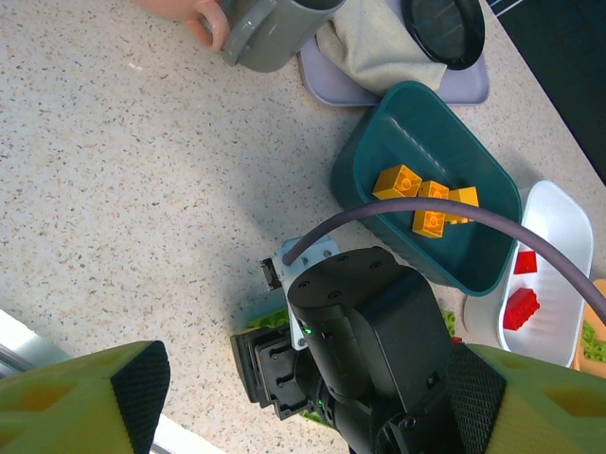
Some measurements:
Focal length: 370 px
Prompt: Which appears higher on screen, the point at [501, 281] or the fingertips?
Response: The point at [501, 281] is higher in the photo.

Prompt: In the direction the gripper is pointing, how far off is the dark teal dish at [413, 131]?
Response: Only counting the approach direction, the dark teal dish at [413, 131] is forward of the fingertip plane by 0.398 m.

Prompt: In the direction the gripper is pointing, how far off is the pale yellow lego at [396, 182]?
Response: Only counting the approach direction, the pale yellow lego at [396, 182] is forward of the fingertip plane by 0.312 m.

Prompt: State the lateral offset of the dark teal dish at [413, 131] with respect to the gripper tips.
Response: The horizontal offset in the image from the tool tip to the dark teal dish at [413, 131] is 0.129 m to the right.

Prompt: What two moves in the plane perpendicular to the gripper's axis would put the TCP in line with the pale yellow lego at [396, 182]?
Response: To center the pale yellow lego at [396, 182] on the tool axis, the gripper moves 0.094 m to the right and 0.066 m down.

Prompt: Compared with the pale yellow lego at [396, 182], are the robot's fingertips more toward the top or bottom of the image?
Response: The robot's fingertips are closer to the bottom edge than the pale yellow lego at [396, 182].

